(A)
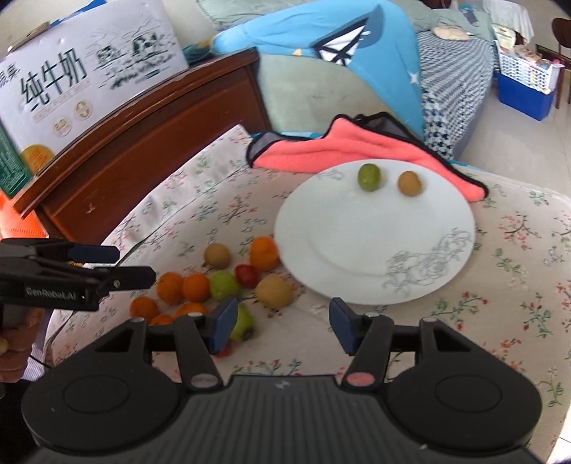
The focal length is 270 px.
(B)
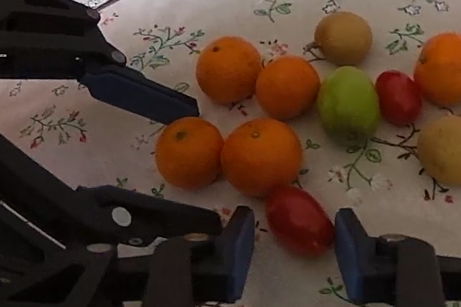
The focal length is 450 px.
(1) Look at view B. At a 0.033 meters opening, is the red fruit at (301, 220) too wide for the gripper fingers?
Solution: Nope.
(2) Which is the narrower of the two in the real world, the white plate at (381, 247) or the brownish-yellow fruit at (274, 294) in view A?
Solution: brownish-yellow fruit
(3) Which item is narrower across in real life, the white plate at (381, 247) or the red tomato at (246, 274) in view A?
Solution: red tomato
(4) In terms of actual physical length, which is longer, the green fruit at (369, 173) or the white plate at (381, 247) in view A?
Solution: white plate
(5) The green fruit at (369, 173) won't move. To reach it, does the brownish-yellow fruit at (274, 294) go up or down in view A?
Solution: up
